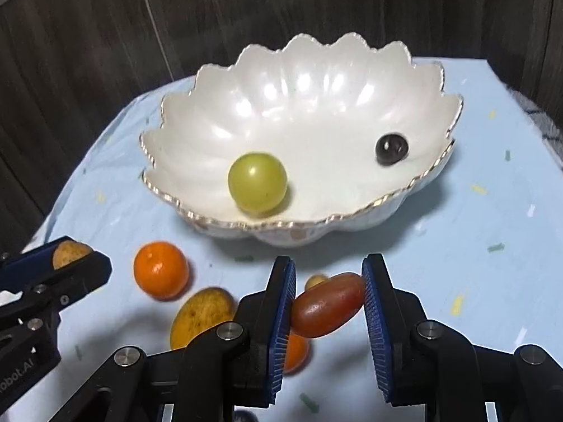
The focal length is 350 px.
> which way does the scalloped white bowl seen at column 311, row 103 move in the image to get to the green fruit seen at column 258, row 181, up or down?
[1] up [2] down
[2]
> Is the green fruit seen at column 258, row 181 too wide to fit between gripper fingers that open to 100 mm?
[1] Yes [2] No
[2]
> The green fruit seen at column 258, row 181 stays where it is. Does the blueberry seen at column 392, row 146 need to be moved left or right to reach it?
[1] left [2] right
[1]
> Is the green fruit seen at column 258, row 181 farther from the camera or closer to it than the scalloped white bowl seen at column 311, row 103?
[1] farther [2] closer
[2]
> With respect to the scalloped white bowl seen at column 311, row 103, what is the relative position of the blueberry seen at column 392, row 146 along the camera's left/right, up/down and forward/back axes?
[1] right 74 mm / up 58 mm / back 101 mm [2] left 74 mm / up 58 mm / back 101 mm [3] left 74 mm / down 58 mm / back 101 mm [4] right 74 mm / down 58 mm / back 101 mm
[4]
